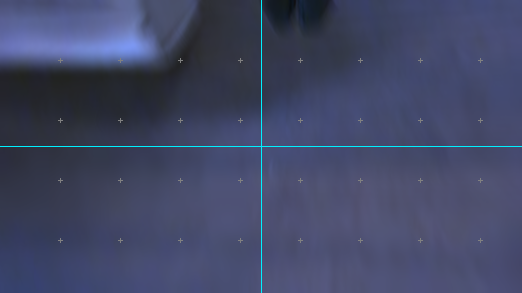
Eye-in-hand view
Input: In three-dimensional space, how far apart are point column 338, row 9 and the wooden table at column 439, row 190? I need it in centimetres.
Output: It comes to 9.1 centimeters.
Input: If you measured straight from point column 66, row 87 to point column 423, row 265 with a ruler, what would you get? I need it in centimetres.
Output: I'd say 21.4 centimeters.
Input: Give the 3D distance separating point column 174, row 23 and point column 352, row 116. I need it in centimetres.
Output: The distance is about 8.9 centimeters.
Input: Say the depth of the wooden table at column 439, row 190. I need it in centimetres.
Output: Looks like 17.0 centimeters.
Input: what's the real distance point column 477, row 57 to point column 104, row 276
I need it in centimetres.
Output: Around 22.9 centimeters.
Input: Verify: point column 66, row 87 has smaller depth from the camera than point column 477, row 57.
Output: No
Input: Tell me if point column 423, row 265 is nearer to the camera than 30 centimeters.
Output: Yes
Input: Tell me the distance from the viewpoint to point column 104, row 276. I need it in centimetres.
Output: Depth: 24.3 centimeters.
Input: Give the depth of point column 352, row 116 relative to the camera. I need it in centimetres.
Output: The camera is 18.2 centimeters from point column 352, row 116.
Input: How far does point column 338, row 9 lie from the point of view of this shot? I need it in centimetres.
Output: The depth is 18.0 centimeters.
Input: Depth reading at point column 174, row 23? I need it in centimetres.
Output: I'd estimate 18.0 centimeters.
